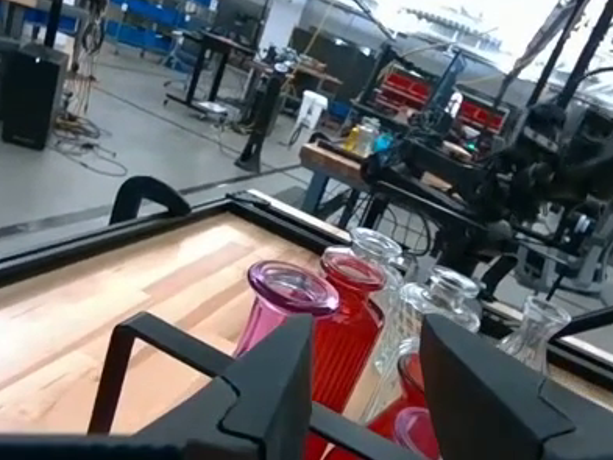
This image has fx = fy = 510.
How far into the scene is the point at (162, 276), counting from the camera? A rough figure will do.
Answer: 55cm
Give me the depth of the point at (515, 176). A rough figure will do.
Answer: 66cm
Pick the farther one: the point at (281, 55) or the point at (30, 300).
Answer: the point at (281, 55)
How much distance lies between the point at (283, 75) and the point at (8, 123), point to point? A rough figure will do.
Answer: 242cm
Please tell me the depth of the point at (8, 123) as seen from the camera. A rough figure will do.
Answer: 345cm
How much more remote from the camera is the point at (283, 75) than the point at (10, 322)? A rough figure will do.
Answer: 452cm
